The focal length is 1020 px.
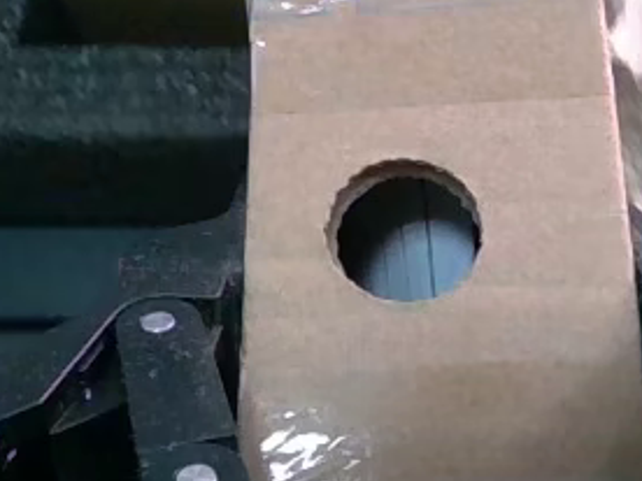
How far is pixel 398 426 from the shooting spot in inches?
4.95

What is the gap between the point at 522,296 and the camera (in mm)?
128

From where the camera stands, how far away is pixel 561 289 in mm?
128

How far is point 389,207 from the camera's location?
0.451 ft

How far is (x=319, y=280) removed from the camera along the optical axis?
0.131 metres

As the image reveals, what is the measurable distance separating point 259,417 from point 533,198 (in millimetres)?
45

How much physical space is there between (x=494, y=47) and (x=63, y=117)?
10.71 inches

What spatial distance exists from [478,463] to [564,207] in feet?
0.112

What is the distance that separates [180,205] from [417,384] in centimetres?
30.9

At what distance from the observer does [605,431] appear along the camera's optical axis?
12.4 centimetres

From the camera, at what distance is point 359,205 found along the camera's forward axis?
0.451 feet

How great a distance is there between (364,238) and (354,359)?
1.8cm

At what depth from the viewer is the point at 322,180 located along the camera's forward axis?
5.26 inches

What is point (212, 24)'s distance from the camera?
1.465ft

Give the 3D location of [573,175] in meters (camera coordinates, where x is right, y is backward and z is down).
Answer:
(0.033, -0.132, -0.009)

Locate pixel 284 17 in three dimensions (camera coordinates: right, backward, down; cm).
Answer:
(-0.5, -13.9, -3.1)

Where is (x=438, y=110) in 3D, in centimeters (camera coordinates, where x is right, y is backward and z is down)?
(1.6, -13.5, -1.8)
